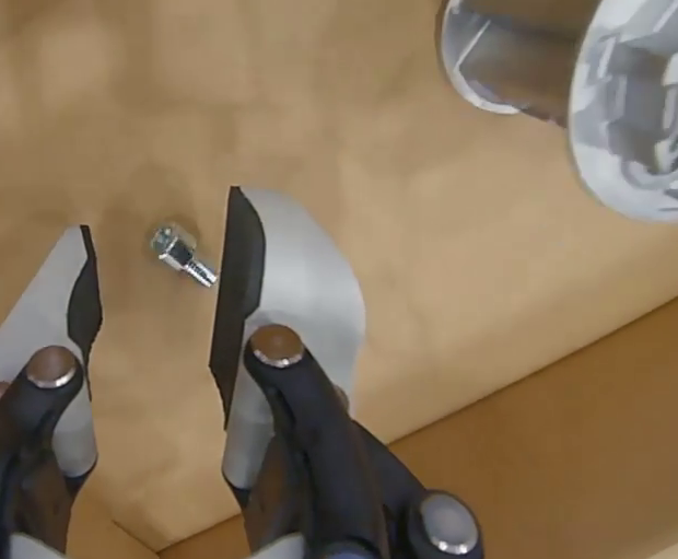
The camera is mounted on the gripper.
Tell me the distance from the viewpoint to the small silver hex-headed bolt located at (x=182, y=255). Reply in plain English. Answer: Estimated at 0.141 m.
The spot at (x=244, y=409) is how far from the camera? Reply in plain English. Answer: Looks like 0.088 m.
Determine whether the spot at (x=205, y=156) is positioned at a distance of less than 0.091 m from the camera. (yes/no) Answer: no
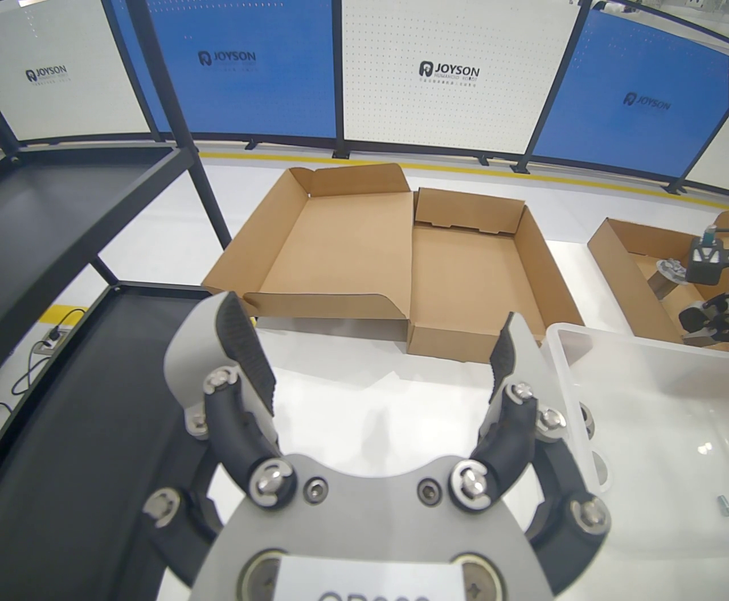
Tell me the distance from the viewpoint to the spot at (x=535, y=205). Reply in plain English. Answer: Estimated at 1.797 m.
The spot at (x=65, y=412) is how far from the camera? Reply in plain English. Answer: Looks like 0.473 m.
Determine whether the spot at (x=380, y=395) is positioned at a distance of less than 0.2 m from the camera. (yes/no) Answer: no
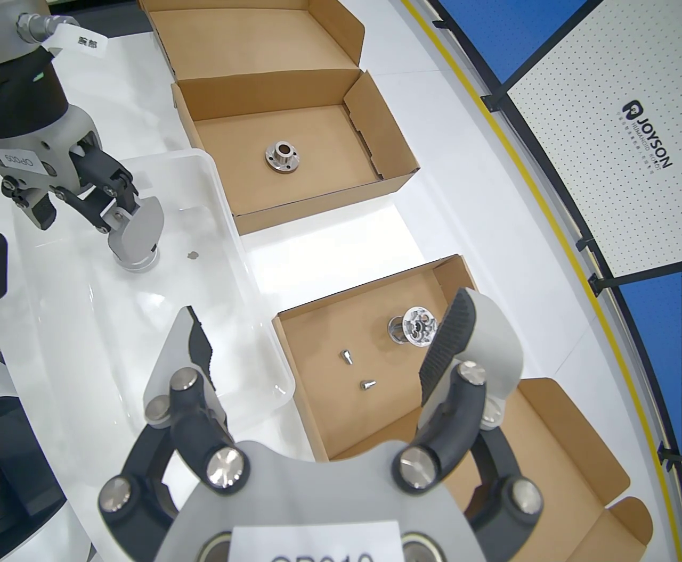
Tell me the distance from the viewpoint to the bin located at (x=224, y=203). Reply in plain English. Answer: Estimated at 0.283 m.
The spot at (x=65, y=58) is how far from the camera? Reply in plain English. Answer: Looks like 0.351 m.
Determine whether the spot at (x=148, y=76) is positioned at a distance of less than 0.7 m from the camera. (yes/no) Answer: yes
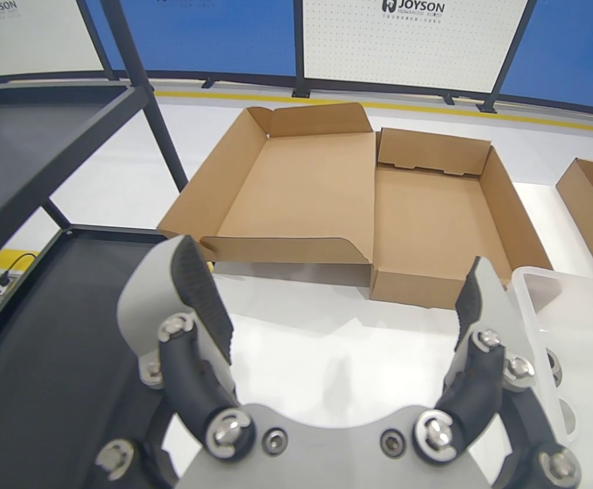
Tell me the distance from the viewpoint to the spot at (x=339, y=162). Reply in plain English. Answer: Estimated at 0.457 m.
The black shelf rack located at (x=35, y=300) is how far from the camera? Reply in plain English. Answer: Looks like 0.621 m.
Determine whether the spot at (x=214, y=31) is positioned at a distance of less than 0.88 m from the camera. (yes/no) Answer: no
